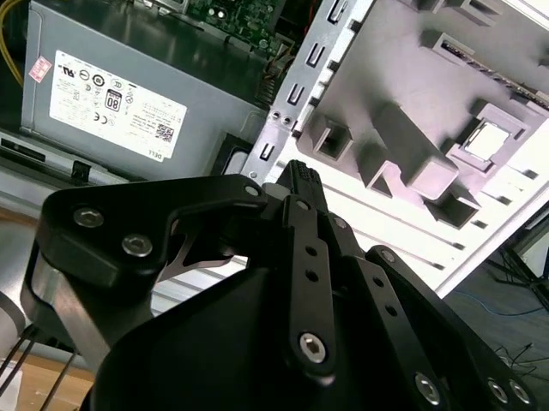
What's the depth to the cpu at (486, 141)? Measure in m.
0.349 m.

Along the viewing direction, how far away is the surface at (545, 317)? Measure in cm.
174.6 cm.

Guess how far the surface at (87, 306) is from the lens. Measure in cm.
7.0 cm.

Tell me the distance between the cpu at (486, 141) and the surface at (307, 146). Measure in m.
0.186 m.

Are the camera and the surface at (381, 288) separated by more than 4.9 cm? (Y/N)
Y.

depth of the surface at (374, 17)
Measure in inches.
12.1 in.

